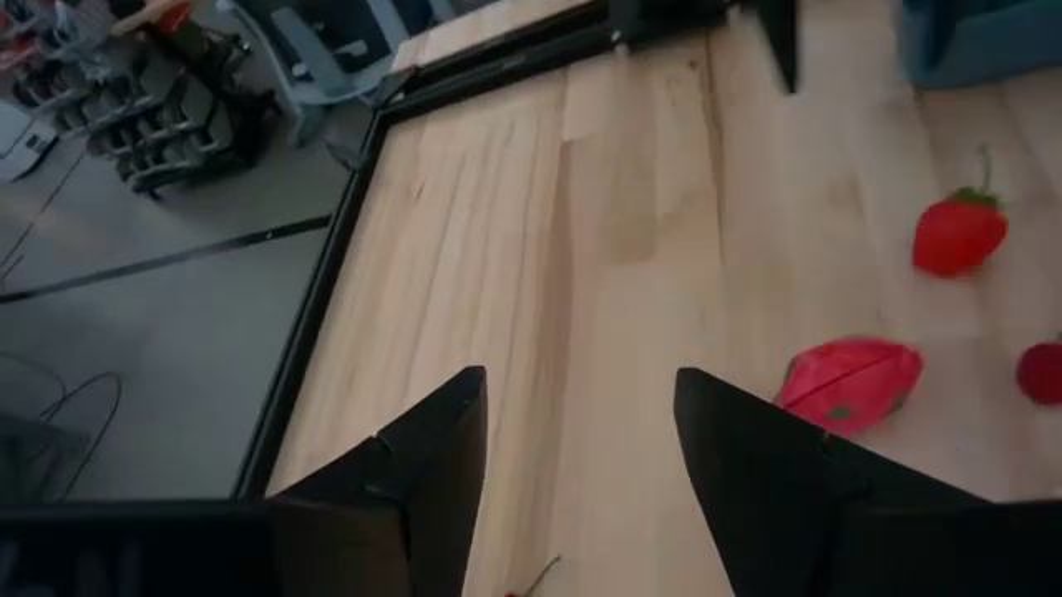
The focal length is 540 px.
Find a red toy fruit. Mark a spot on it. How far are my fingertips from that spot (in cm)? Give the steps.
Where the fingertips would meet: pixel (584, 397), depth: about 11.0 cm
Red toy fruit: pixel (959, 231), depth: about 29.3 cm
Forward = object depth - fingertip depth = 29.3 - 11.0 = 18.3 cm
Right of the fingertips: about 22.4 cm
Down from the fingertips: about -5.9 cm
Total distance = sqrt(forward^2 + right^2 + down^2) = sqrt(18.3^2 + 22.4^2 + (-5.9)^2) = 29.5 cm
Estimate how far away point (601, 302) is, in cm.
40.9
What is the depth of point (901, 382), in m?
0.264
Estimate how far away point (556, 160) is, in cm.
51.2
